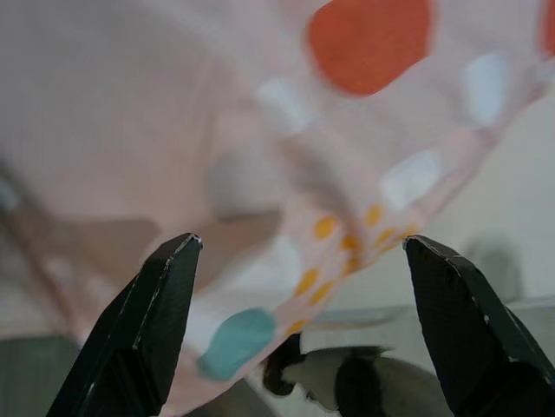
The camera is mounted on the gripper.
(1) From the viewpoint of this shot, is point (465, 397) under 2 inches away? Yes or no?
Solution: No.
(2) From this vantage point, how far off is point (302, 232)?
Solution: ~6.3 inches.
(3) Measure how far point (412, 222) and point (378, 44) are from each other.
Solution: ~3.7 inches.
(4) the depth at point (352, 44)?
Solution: ~5.4 inches.
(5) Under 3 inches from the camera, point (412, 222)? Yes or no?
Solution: No.
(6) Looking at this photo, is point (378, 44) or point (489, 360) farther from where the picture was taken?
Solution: Point (378, 44).
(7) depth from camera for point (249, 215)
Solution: ~6.0 inches.
